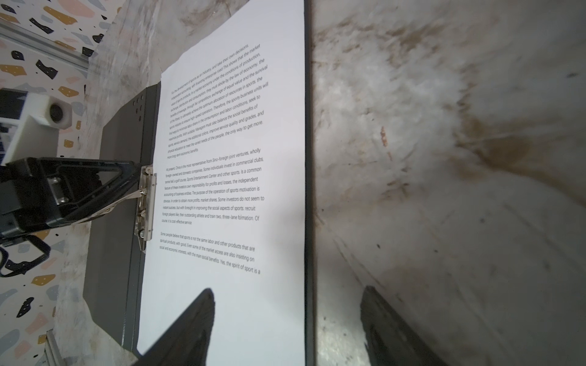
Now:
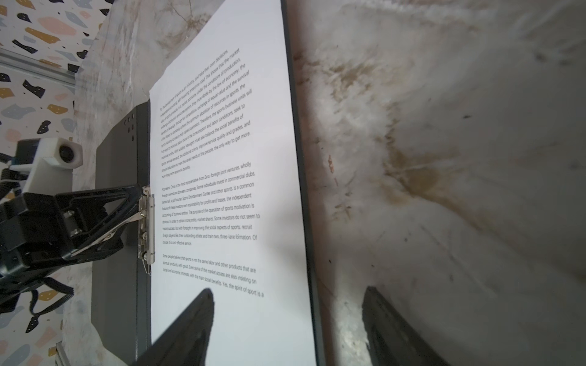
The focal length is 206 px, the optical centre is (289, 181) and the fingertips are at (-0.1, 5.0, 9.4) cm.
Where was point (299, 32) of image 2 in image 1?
out of view
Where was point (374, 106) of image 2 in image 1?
[443, 70]
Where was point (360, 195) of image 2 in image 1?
[421, 171]
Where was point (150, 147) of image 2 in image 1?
[157, 128]
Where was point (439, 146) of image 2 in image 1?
[531, 110]
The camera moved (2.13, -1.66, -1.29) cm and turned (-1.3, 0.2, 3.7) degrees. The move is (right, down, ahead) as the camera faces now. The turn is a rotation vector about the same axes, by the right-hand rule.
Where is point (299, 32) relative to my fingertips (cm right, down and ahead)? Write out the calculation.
In image 1: out of view, so can't triangulate
Depth ≈ 12.8 cm
Right of the camera ≈ 0.7 cm
Down from the camera ≈ -8.7 cm
Offset = (right, down, depth) − fingertips = (0.7, -8.7, 12.8) − (-0.1, 5.0, 9.4) = (0.8, -13.7, 3.4) cm
Between the fingers? no
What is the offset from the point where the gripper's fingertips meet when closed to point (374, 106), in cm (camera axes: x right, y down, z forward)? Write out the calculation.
In image 1: (443, 70)
Lens distortion: small
Corrected for the turn = (443, 70) rotated by (1.3, -0.2, -3.7) degrees = (436, 54)
Disparity in x = 436 − 374 = 62 px
Pixels from centre = 436 − 289 = 147 px
Depth = (focal length × move right − pixels from centre × move ahead) ÷ disparity = (206 × 2.13 − 147 × (-1.29)) ÷ 62 = (438.78 − (-189.63)) ÷ 62 = 628.41 ÷ 62 = 10.1 cm
Right of the camera ≈ 4.2 cm
Down from the camera ≈ -3.5 cm
Offset = (right, down, depth) − fingertips = (4.2, -3.5, 10.1) − (-0.1, 5.0, 9.4) = (4.3, -8.5, 0.7) cm
Between the fingers? no
